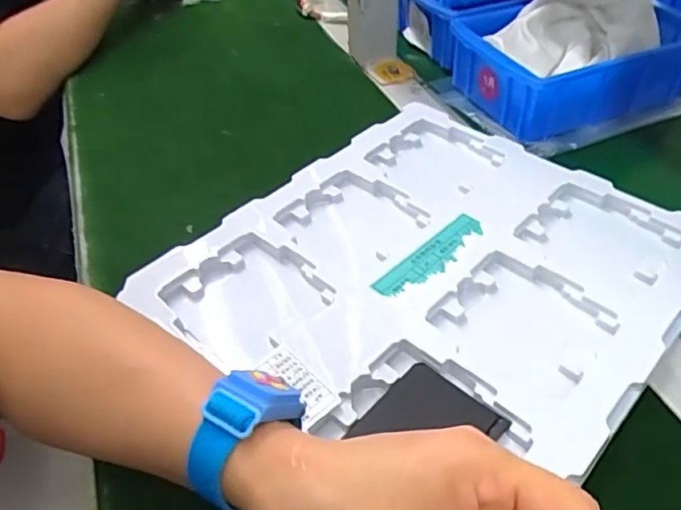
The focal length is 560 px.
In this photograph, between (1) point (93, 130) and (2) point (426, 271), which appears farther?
(1) point (93, 130)

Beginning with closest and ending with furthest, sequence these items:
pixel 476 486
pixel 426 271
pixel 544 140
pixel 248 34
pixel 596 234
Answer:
1. pixel 476 486
2. pixel 426 271
3. pixel 596 234
4. pixel 544 140
5. pixel 248 34

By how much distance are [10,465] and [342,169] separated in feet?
3.39

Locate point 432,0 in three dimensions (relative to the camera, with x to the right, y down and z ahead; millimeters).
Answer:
(90, -249, 549)

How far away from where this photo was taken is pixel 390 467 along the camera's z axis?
192 mm

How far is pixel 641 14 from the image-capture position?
1.648 ft

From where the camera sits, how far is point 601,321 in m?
0.35

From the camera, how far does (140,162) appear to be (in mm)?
493

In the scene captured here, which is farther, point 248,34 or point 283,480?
point 248,34

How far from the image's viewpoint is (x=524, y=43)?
0.52 metres

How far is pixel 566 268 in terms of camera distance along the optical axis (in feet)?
1.25

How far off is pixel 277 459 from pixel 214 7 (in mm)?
704

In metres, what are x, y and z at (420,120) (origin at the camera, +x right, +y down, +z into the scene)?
(0.071, -0.120, 0.499)

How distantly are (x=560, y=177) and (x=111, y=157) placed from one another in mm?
387

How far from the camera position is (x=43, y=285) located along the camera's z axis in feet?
0.99

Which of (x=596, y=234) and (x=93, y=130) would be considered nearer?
(x=596, y=234)

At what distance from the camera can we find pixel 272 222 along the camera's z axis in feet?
1.35

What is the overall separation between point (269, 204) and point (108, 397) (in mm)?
206

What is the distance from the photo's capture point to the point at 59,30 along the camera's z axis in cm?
63.6

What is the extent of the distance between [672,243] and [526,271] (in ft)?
0.36

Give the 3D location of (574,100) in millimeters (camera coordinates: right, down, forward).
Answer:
(198, -131, 476)

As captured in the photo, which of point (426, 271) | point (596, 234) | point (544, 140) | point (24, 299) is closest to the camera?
point (24, 299)

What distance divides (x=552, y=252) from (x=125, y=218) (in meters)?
0.33
